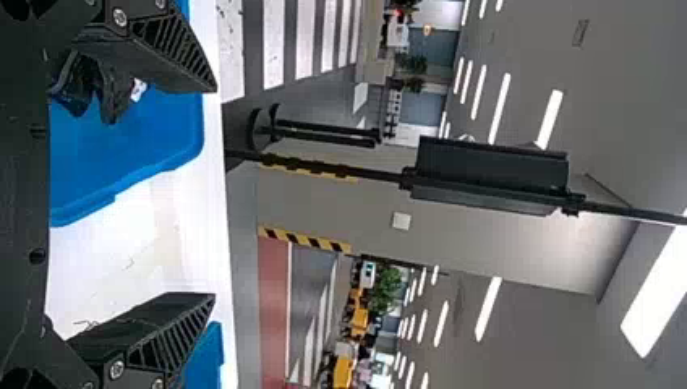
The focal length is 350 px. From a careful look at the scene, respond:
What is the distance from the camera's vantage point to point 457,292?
6926 millimetres

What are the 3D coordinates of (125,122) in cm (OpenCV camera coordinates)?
(-27.3, -8.9, 43.5)

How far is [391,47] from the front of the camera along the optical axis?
9.017 m

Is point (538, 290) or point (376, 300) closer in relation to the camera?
point (538, 290)

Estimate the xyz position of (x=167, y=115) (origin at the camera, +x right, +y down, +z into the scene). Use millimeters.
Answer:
(-226, -99, 447)

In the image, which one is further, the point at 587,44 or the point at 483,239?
the point at 587,44

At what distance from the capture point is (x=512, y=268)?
2.613m

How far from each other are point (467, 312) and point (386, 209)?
4306 mm

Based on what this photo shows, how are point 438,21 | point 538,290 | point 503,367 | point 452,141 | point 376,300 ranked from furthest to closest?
1. point 438,21
2. point 376,300
3. point 503,367
4. point 538,290
5. point 452,141

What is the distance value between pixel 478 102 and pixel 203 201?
27.216 ft

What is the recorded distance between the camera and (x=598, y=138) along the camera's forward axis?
294.7 cm

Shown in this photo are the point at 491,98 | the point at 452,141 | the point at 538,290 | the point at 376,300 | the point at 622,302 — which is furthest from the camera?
the point at 376,300

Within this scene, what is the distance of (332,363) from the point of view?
891.5 centimetres

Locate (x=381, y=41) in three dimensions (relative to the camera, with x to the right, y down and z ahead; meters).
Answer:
(0.946, -3.820, 8.775)

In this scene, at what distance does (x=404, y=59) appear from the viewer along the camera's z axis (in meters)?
12.789

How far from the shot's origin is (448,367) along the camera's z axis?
6.614m

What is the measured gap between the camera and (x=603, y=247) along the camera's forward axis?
7.923 feet

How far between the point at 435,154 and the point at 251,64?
1420 millimetres

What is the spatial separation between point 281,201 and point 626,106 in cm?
276.6

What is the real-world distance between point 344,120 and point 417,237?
3908mm

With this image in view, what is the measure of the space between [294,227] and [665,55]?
288.6 centimetres

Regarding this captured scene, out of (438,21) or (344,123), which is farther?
(438,21)

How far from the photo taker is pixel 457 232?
2.591 meters
